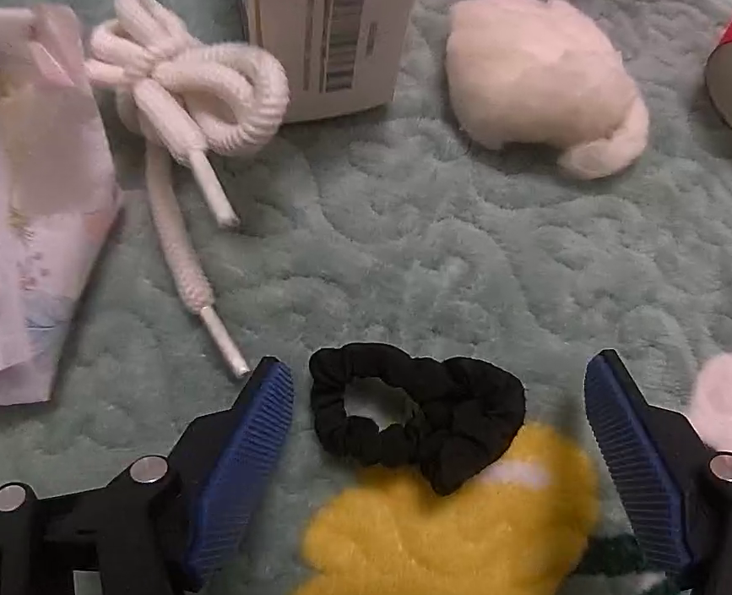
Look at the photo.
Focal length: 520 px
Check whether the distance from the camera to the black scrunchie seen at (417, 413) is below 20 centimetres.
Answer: Yes.
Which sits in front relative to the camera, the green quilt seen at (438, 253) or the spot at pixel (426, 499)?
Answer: spot at pixel (426, 499)
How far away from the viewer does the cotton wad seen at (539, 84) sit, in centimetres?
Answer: 14
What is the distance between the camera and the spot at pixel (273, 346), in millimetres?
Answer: 130
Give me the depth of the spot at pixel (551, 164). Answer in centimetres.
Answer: 15
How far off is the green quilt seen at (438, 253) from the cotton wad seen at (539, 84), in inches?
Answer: 2
